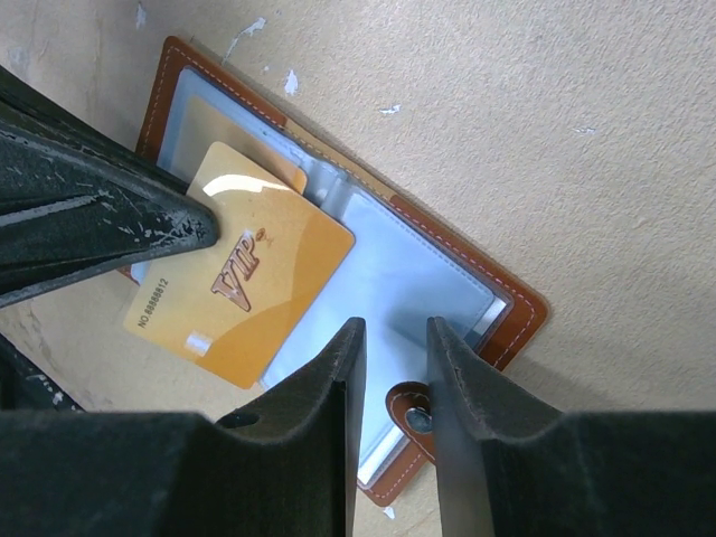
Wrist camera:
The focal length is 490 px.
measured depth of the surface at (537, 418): 3 in
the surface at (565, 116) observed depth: 5 in
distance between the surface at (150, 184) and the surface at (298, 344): 3 in
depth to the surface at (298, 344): 7 in
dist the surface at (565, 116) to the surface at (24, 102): 6 in
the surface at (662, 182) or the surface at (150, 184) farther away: the surface at (150, 184)
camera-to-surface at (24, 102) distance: 6 in
